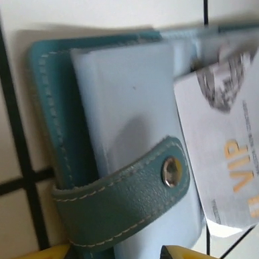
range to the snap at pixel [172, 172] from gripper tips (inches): 1.4
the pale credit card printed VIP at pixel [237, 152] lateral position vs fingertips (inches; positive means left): -2.3
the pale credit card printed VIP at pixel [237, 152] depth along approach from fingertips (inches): 1.9
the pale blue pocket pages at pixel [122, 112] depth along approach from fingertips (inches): 0.6
